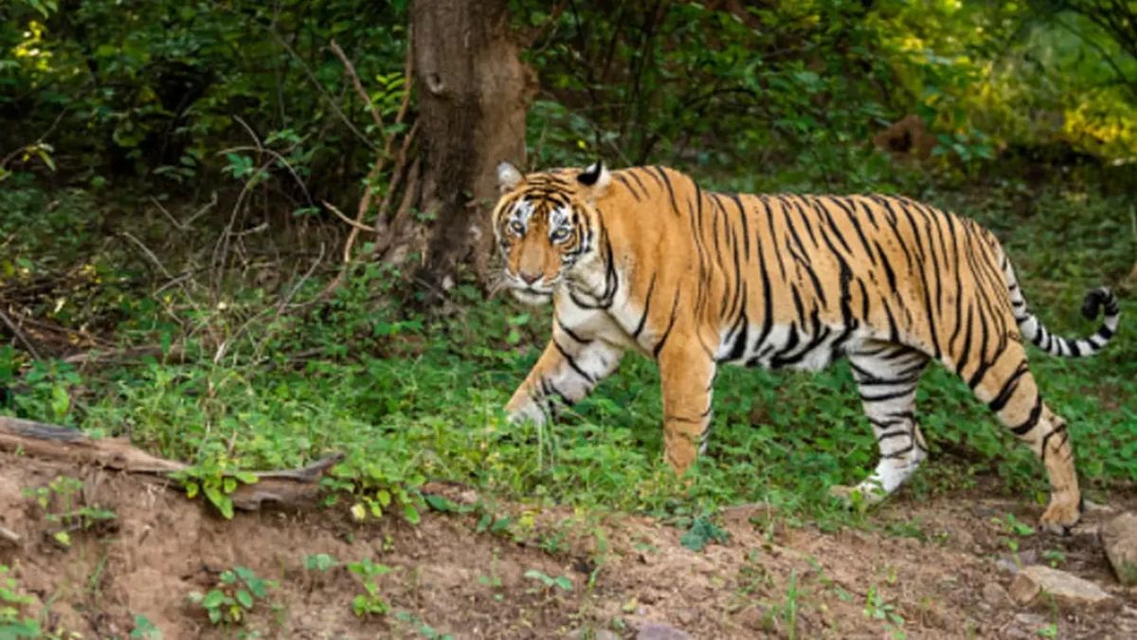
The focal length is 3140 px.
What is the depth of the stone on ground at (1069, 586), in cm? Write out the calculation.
Opposite edges: (1009, 589), (1116, 598)
True size ≈ 37.3 cm
Size in the image = √((1116 − 1009)² + (598 − 589)²) = 107 px
Distance = focal length × true size ÷ size in the image = 3140 × 37.3 ÷ 107 = 1094.6 cm
